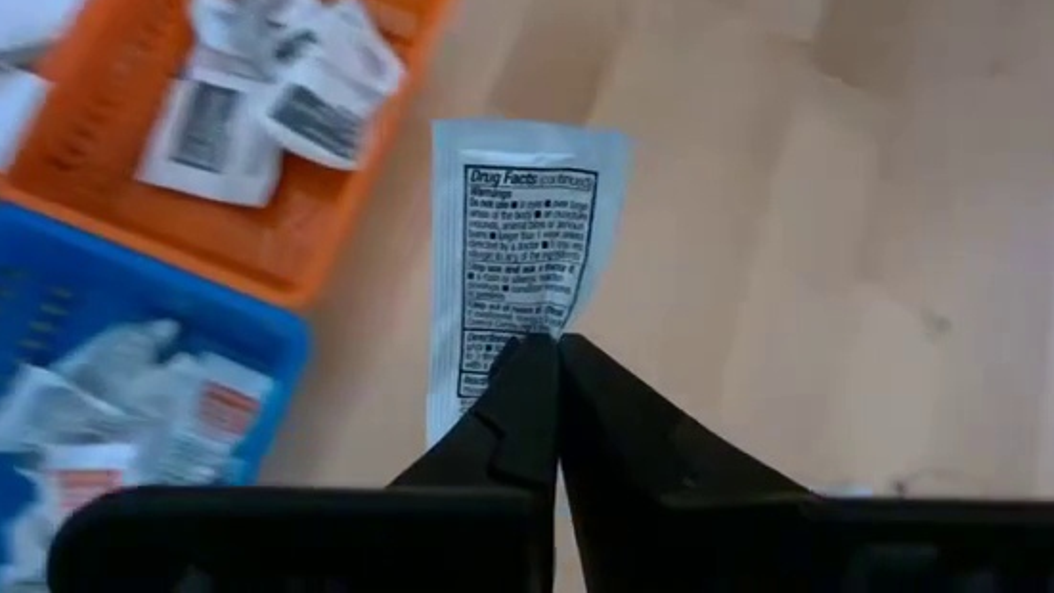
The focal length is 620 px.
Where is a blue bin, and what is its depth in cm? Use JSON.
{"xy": [35, 285], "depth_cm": 21.5}
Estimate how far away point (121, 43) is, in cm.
22.7
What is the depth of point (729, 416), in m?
0.258
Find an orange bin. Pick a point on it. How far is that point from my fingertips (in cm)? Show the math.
Where the fingertips would meet: at (537, 363), depth ≈ 11.0 cm
Orange bin: at (264, 249), depth ≈ 25.3 cm
Forward = object depth - fingertip depth = 25.3 - 11.0 = 14.3 cm
Right of the fingertips ≈ -9.8 cm
Down from the fingertips ≈ -2.1 cm
Distance = √(forward² + right² + down²) = √(14.3² + (-9.8)² + (-2.1)²) = 17.5 cm
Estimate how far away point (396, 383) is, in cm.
24.7
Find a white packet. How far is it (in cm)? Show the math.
Position in the image: (213, 159)
Opposite edges: (203, 197), (232, 88)
Size in the image = √((232 - 203)² + (197 - 88)²) = 113 px
Physical size ≈ 4.7 cm
Depth = focal length × physical size / size in the image = 620 × 4.7 / 113 = 25.8 cm
